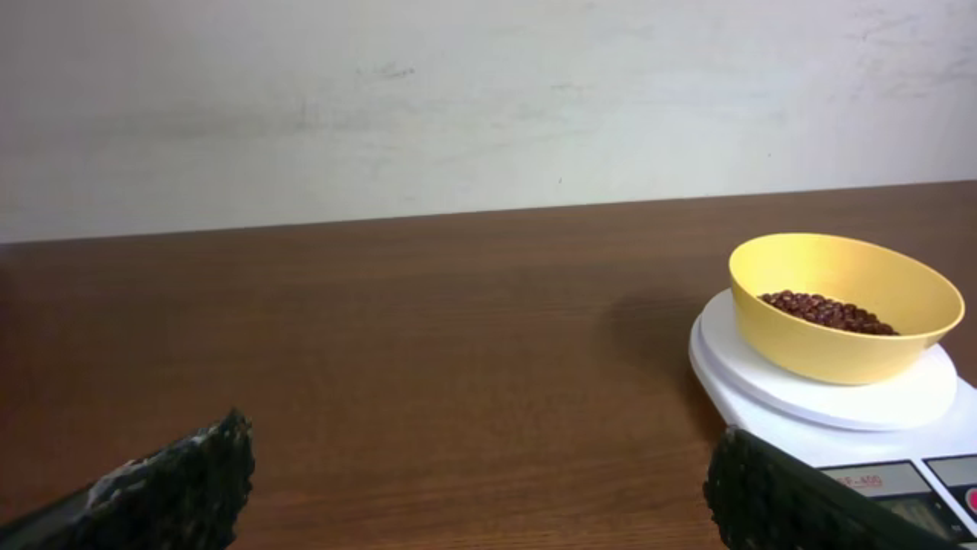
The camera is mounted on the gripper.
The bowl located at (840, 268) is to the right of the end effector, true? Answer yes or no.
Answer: Yes.
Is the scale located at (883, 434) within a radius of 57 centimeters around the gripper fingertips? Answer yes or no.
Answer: Yes.
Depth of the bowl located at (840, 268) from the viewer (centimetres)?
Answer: Approximately 34.3 centimeters.
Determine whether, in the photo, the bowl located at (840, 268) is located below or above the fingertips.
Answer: Above.
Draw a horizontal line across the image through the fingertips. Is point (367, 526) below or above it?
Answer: Below.
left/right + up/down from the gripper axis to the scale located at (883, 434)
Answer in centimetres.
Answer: Right 21.9 centimeters, then down 12.6 centimeters.
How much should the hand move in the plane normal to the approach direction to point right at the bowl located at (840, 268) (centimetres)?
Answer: Right 24.5 centimeters, then down 7.3 centimeters.
